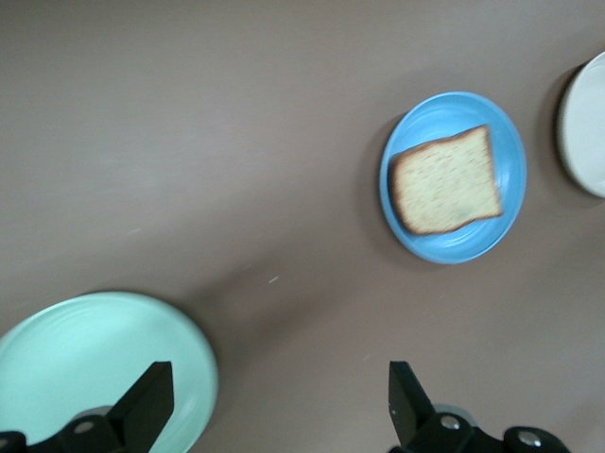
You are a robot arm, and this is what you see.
Need the left-right offset of the blue plate at (439, 119) wrt the fingertips.
Right by 0.168 meters.
Find the left/right offset of the mint-green plate at (95, 362) relative to the tips of the gripper.
Left by 0.195 meters.
how far in front of the tool tip is the mint-green plate at (95, 362), along the approach
0.181 meters.
Depth to the blue plate at (439, 119), please.
0.431 meters.
